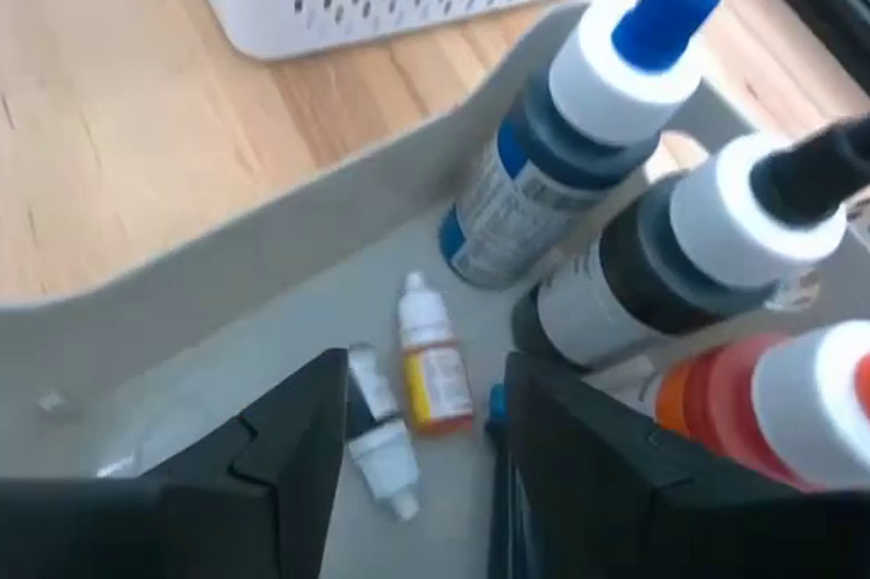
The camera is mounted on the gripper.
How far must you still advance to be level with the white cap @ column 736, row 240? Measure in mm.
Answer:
roughly 6 mm
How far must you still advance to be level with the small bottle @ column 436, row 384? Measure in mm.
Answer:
roughly 42 mm
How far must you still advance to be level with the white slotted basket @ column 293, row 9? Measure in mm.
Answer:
roughly 114 mm
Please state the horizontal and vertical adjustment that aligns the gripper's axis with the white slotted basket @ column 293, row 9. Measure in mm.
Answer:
42 mm left and 75 mm up
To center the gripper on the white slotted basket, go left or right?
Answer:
left
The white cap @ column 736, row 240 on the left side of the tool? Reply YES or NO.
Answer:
NO
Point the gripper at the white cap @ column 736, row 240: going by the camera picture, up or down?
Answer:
up
